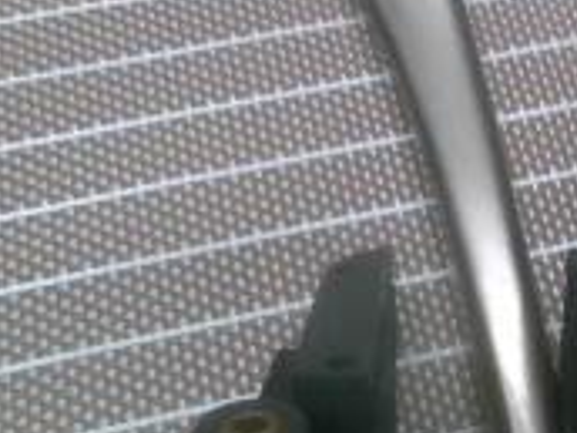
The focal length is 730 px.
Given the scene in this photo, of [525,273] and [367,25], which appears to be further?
[367,25]

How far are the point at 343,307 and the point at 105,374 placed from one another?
50mm

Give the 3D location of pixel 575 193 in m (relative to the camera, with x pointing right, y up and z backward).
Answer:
(0.048, 0.004, -0.117)

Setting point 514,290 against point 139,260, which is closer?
point 514,290

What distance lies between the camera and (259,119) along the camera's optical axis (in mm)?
128

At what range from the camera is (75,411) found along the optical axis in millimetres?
113

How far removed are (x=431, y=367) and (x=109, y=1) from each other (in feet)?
0.286

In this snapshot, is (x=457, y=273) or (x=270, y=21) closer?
(x=457, y=273)

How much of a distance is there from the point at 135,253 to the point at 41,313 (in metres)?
0.017

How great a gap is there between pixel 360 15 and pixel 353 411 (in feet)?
0.280

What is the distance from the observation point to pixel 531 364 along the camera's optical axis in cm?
9.0

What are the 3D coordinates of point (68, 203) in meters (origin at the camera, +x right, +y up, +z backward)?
(-0.035, 0.002, -0.126)

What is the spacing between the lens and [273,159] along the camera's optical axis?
12.5 cm

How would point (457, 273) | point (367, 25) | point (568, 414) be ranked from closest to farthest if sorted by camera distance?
point (568, 414) → point (457, 273) → point (367, 25)

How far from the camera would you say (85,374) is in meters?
0.115

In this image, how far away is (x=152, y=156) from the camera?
0.418ft

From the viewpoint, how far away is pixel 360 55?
0.130 m

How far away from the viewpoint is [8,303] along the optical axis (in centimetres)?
12.1

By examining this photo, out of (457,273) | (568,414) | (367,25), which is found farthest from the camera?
(367,25)

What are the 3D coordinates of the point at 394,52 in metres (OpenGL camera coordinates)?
(0.019, 0.029, -0.128)

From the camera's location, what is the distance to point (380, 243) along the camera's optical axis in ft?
0.383

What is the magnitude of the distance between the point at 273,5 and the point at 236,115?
0.023 metres

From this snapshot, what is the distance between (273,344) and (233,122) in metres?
0.039
